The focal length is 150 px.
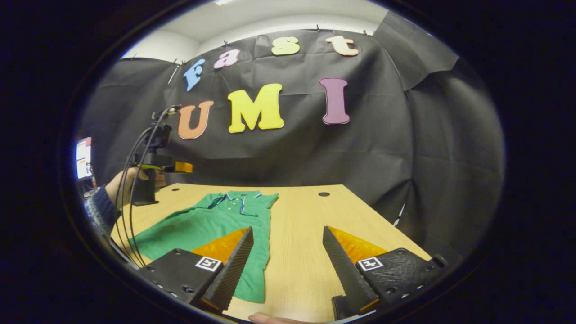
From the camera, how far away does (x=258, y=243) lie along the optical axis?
302 mm

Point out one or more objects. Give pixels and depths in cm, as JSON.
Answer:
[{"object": "table", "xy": [306, 233], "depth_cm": 34.7}]

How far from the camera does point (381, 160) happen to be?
0.645m

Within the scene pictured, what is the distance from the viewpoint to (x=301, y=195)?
0.626 metres

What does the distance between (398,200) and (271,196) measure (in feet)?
2.218

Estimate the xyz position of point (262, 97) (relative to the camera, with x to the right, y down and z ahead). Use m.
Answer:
(-0.154, -0.447, 0.735)

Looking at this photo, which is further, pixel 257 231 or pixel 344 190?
pixel 344 190

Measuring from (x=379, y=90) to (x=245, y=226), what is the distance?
0.966 metres

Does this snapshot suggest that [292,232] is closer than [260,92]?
Yes

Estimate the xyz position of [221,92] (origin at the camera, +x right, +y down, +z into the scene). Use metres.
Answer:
(-0.452, -0.560, 0.766)

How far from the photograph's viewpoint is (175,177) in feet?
2.887

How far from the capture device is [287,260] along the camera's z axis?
0.807ft

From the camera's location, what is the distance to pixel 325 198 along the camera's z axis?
0.587 meters

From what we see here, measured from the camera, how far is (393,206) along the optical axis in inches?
24.18

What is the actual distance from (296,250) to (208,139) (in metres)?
0.852

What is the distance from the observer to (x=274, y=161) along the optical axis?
786mm

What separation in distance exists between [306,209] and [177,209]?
0.532 m
